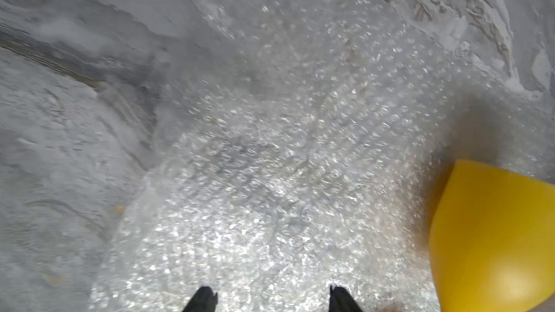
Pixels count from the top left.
Q1. Which way, and how far, should the hand shift sideways to be centered on the sheet at pixel (269, 181)?
A1. left: 0.2 in

Q2. What's the approach distance from the fingertips to the sheet at pixel (269, 181)?
A2. 4.1 in

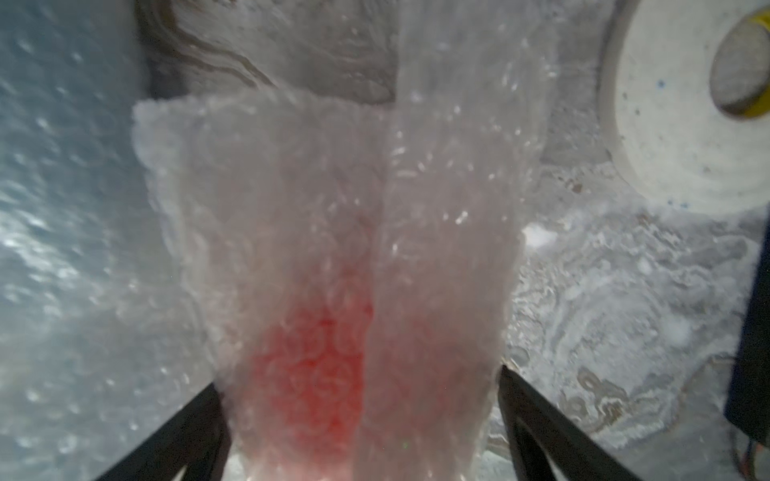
Q3. Which way, and how far, should the hand shift sideways to be centered on the white tape roll at pixel (667, 125)?
A3. right: 5.4 in

Q4. What's the approach distance from the fingertips to the white tape roll at pixel (667, 125)?
A4. 3.0 in

